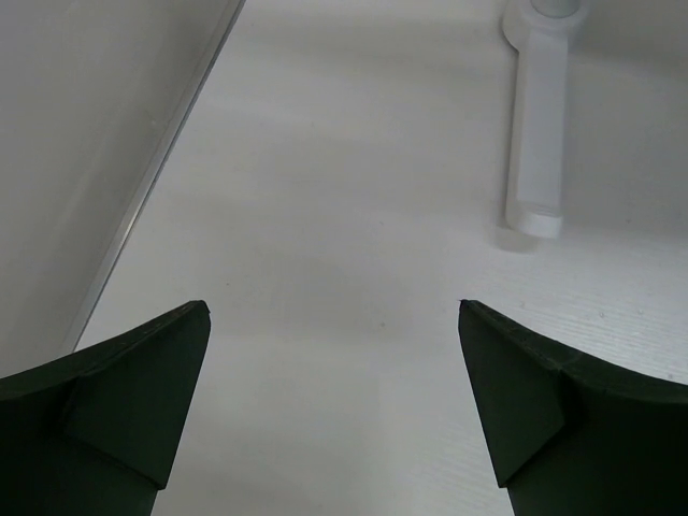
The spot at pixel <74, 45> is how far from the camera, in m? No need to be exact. 0.28 m
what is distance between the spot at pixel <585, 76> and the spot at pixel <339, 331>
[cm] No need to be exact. 26 cm
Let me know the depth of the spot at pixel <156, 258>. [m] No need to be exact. 0.30 m
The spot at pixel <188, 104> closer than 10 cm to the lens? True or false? false
